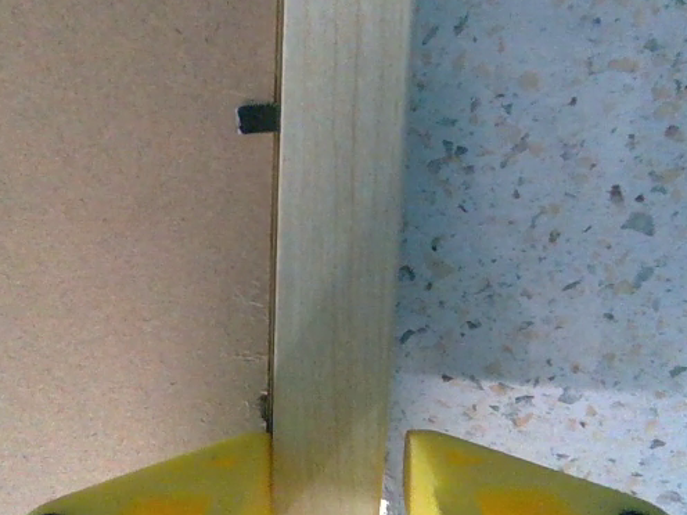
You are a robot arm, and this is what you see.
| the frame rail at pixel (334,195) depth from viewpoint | 8.4 centimeters. |
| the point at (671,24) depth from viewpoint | 9.2 centimeters. |
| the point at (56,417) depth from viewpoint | 11.8 centimeters. |
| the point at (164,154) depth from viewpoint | 10.5 centimeters. |
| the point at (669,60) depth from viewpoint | 9.3 centimeters. |
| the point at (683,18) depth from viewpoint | 9.2 centimeters. |
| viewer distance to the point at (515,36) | 9.5 centimeters. |
